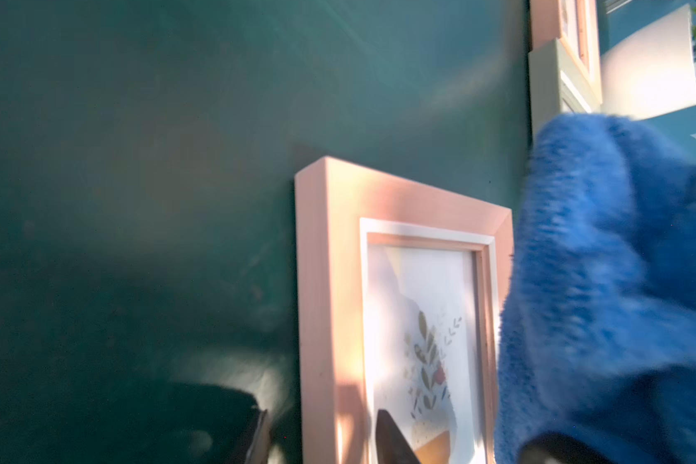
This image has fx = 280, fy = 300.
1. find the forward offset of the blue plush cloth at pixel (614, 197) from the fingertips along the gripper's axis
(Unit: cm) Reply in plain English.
The blue plush cloth is 0.6 centimeters ahead.
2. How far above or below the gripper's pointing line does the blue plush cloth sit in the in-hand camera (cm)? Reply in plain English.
Just 6.6 centimeters up.
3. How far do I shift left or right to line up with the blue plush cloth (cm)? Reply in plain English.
Close to 7.4 centimeters to the right.
